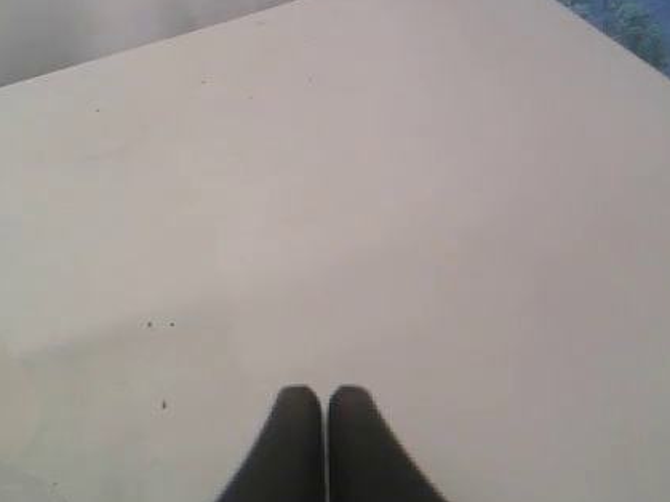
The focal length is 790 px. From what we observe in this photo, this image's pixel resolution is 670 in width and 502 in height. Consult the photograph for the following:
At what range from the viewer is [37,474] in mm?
337

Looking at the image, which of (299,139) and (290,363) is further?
(299,139)

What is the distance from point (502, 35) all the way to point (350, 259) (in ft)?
0.921

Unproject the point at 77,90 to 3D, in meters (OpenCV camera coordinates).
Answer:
(-0.220, -0.137, 0.669)

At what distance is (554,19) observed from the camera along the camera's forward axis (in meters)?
0.620

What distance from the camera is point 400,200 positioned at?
457 millimetres

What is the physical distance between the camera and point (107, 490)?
0.323 m

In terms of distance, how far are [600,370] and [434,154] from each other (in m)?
0.199

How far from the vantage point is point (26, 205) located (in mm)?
523

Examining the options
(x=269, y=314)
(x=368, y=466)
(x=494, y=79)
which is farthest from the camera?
(x=494, y=79)

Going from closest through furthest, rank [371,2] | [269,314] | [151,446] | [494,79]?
1. [151,446]
2. [269,314]
3. [494,79]
4. [371,2]

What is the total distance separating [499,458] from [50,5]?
0.602 meters

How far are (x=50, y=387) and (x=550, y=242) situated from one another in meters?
0.259

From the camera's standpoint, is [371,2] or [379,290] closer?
[379,290]

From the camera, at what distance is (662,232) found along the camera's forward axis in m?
0.398

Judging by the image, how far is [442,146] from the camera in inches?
19.60

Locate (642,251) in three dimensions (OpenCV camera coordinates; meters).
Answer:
(0.148, 0.000, 0.389)

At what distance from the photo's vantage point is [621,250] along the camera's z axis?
39.3cm

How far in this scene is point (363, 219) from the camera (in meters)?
0.449

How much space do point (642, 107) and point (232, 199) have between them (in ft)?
0.846

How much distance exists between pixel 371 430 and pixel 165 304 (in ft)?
1.072

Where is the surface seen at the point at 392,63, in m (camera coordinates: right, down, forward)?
(0.044, -0.144, 0.608)

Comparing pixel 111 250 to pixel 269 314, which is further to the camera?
pixel 111 250
